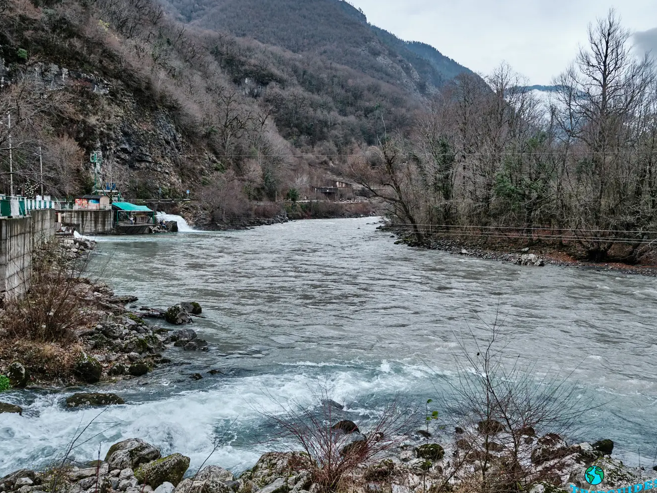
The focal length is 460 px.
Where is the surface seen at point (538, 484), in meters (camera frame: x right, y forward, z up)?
(1.98, 4.56, -2.26)

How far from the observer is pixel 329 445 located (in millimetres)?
4703

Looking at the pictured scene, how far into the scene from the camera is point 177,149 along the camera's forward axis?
68.1 m

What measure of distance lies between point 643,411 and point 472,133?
32.2m

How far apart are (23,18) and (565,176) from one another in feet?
216

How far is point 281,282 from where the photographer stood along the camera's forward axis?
20.3 metres

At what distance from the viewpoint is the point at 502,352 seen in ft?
36.8

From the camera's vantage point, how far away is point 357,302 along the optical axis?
1675cm

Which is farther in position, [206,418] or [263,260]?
[263,260]

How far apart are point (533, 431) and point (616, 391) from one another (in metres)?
4.04

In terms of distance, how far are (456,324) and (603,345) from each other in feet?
11.7

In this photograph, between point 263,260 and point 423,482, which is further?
point 263,260

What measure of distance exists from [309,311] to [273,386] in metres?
6.29

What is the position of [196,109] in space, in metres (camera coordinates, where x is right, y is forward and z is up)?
(-22.53, 76.86, 23.38)

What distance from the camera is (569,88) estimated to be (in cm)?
3219

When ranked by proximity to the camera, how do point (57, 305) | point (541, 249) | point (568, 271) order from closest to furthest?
1. point (57, 305)
2. point (568, 271)
3. point (541, 249)

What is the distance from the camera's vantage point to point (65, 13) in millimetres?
61079

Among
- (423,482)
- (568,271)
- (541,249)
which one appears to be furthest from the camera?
(541,249)

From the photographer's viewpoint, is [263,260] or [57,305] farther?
[263,260]

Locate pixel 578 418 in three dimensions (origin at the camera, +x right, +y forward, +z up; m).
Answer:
(4.14, 8.01, -2.87)

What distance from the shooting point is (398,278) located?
866 inches

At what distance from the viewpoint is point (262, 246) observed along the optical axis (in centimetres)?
3626

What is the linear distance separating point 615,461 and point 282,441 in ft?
14.4
